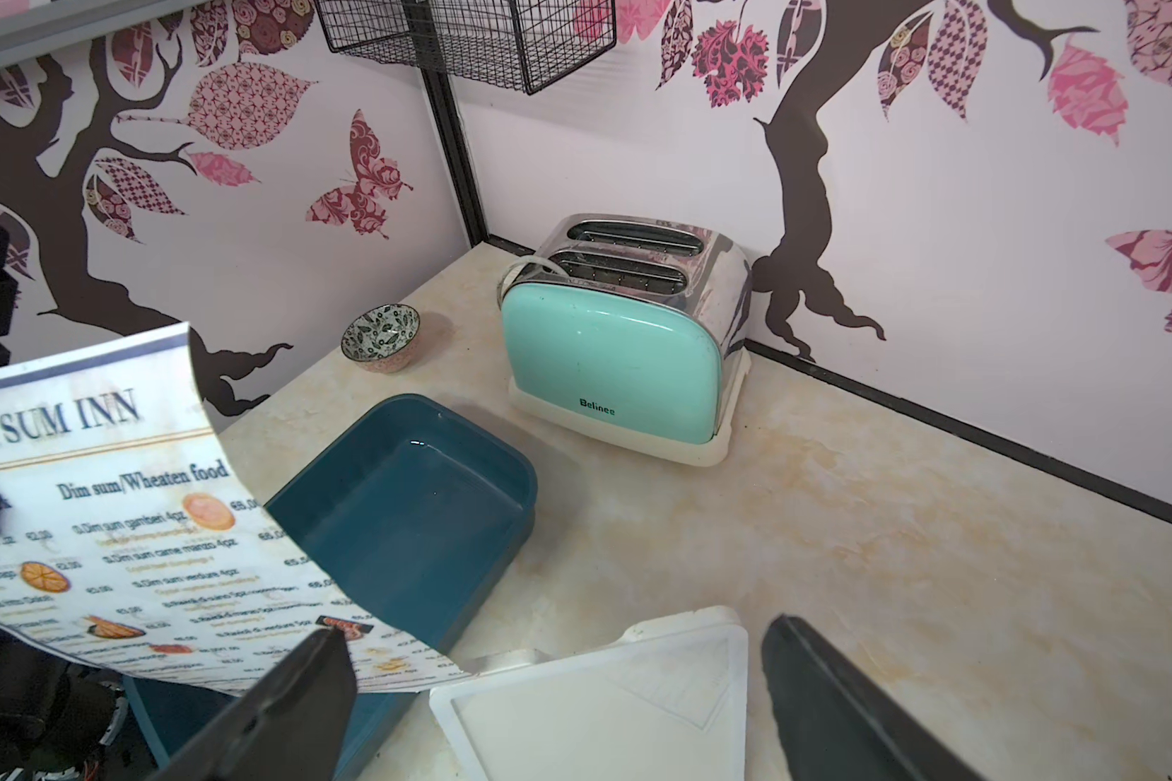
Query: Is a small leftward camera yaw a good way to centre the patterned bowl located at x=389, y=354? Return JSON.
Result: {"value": "yes"}
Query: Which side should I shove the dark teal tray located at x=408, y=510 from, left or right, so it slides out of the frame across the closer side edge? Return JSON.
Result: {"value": "right"}
